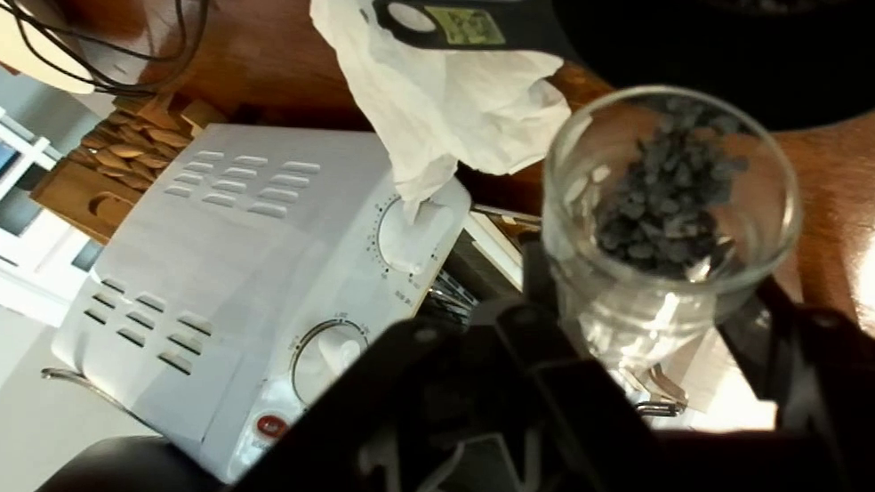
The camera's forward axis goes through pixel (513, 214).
Determine the vector, in centimetres, from the camera's origin to the handle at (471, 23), with components along x right, y down, z forward. -> [-1.3, -5.7, 19.4]
Can you work out the 3D position of the cup relative to the camera? Please use x right, y down, z forward and give the numbers in centimetres. -> [2.3, -1.1, 14.9]
Along the camera axes (x right, y down, z forward), how far is the white tissue from the camera in each direction? Give signed values in centimetres. -> [-2.0, -4.0, 24.4]
